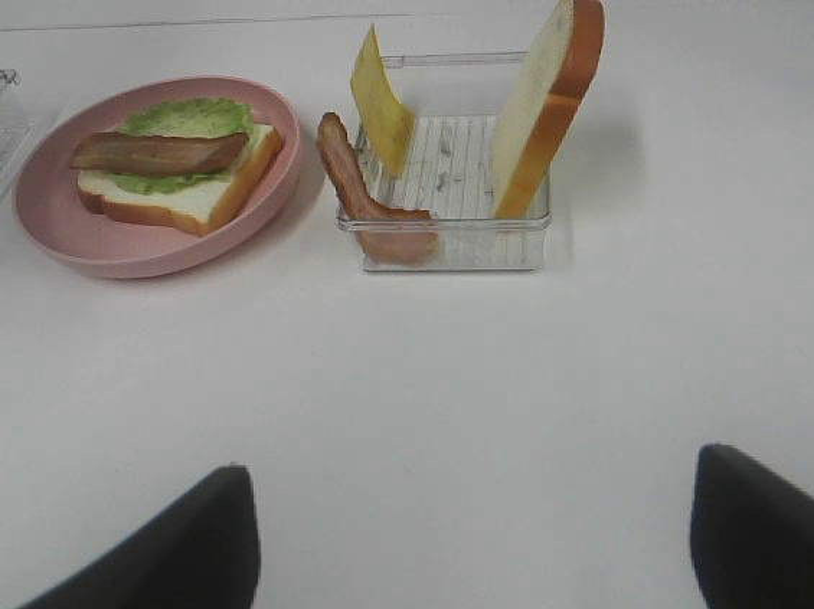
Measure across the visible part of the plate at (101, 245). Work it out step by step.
Real span ≈ 20.0 cm
Opposite edges: (21, 221), (300, 135)
Span in the image = √((300 - 21)² + (221 - 135)²) = 292 px
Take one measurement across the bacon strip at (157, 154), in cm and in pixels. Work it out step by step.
Real span ≈ 12.3 cm
Opposite edges: (74, 153), (238, 155)
Span in the image = √((238 - 74)² + (155 - 153)²) = 164 px
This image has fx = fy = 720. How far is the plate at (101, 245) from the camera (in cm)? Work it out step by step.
Distance from the camera = focal length · real span / span in the image = 720 · 20.0 / 292 = 49.3 cm
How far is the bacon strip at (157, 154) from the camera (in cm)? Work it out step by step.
Distance from the camera = focal length · real span / span in the image = 720 · 12.3 / 164 = 54.0 cm
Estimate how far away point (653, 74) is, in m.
0.60
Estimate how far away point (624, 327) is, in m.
0.44
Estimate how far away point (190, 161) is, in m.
0.52
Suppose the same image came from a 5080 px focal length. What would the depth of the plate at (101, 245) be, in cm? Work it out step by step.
Distance from the camera = focal length · real span / span in the image = 5080 · 20.0 / 292 = 347.9 cm
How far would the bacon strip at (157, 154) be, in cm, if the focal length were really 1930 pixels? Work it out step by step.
Distance from the camera = focal length · real span / span in the image = 1930 · 12.3 / 164 = 144.8 cm
